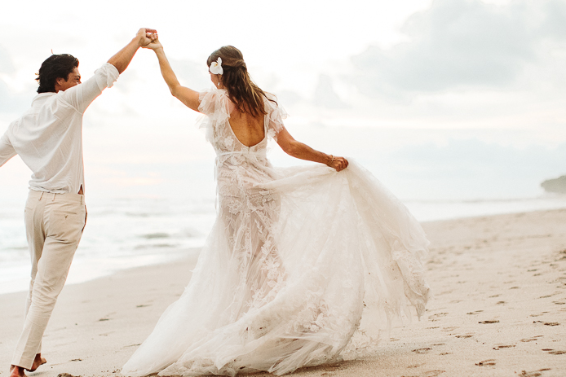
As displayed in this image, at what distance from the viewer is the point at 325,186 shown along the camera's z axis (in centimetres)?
411

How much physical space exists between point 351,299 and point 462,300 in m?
2.55

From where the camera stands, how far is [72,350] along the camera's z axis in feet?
16.1

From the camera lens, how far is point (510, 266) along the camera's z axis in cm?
767

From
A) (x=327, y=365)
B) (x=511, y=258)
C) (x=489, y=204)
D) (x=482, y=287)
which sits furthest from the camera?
(x=489, y=204)

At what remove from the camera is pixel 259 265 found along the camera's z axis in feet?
12.6

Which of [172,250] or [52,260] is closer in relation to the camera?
[52,260]

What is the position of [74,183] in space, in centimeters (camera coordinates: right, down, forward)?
(-143, -3, 385)

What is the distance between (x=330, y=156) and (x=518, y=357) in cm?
169

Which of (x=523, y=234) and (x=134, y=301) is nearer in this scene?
(x=134, y=301)

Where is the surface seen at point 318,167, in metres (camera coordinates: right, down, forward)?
(0.25, -0.15, 4.12)

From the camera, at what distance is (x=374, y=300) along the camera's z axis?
12.8 feet

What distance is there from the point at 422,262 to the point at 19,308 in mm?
5598

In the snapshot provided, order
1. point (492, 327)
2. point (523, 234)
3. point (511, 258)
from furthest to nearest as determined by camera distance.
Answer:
point (523, 234) > point (511, 258) > point (492, 327)

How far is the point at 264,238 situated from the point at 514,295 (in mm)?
2987

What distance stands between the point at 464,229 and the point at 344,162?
42.4 feet

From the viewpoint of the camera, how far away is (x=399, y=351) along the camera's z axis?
3.94 m

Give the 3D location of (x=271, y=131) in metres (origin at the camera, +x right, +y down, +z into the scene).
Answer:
(-0.08, -0.39, 3.94)

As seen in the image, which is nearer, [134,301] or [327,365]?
[327,365]

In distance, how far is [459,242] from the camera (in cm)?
1255

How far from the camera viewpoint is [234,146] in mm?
3903

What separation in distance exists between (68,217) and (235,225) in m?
1.14

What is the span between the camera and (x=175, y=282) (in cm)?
910
